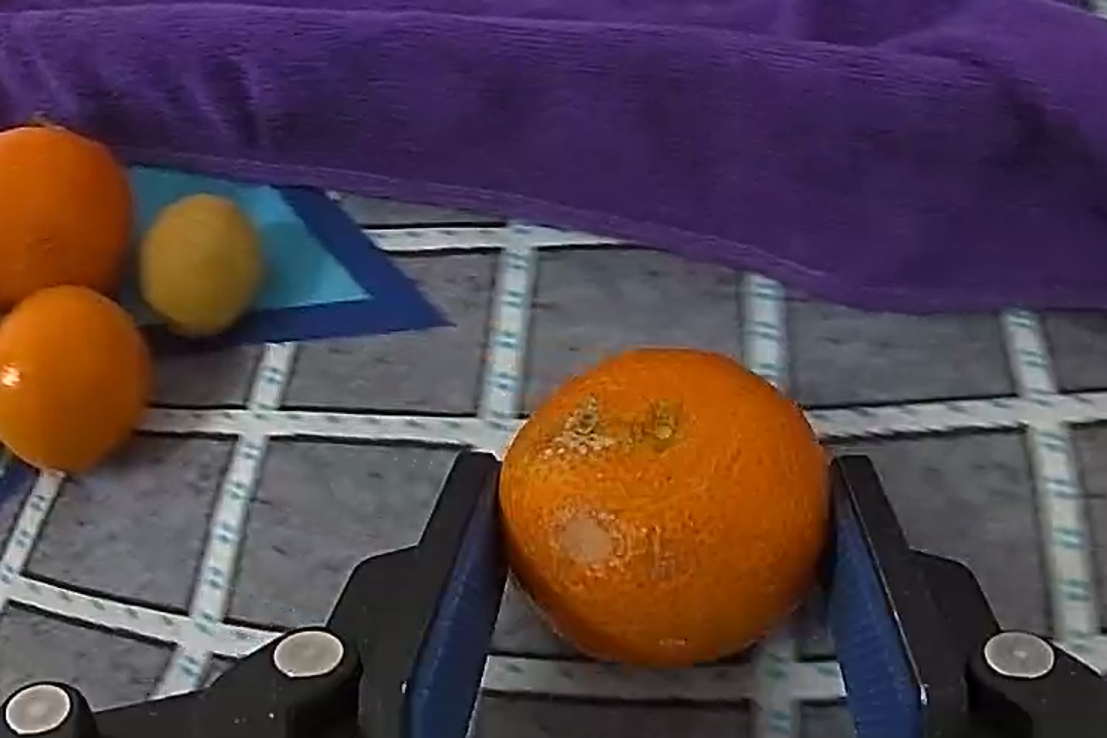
[request] Which sideways nudge to the small yellow round fruit @ column 200, row 264 is the risky one with the bumpy skin nearby, right or left from the camera's view?
[reply] right
[request] Does the small yellow round fruit @ column 200, row 264 fail to be farther from the lens than the bumpy skin?
[reply] no
[request] If a robot mixed up left and right and fetched what it thought was the left one of the bumpy skin and the small yellow round fruit @ column 200, row 264 in this image, which would it bring, the small yellow round fruit @ column 200, row 264 or the bumpy skin?
[reply] the bumpy skin
[request] If the camera faces along -z, as in OpenGL, which would have the larger z coordinate, the bumpy skin or the small yellow round fruit @ column 200, row 264?
[reply] the bumpy skin
